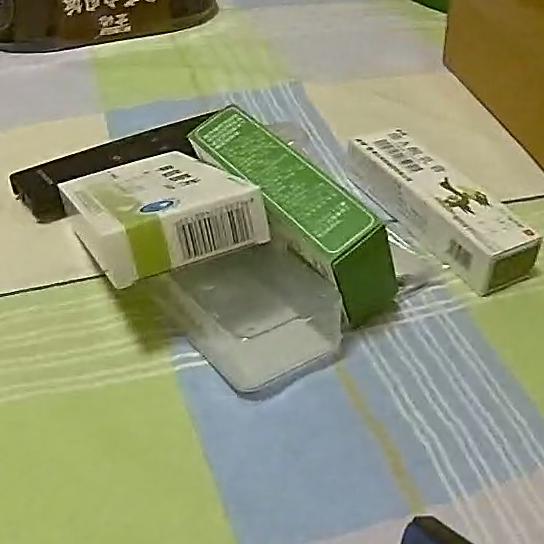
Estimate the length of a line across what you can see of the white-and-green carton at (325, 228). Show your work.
True size ≈ 12.7 cm
Edges: (222, 110), (391, 304)
Size in the image = √((391 − 222)² + (304 − 110)²) = 257 px
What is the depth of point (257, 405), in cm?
31.2
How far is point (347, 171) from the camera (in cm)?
43.9
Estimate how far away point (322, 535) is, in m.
0.265
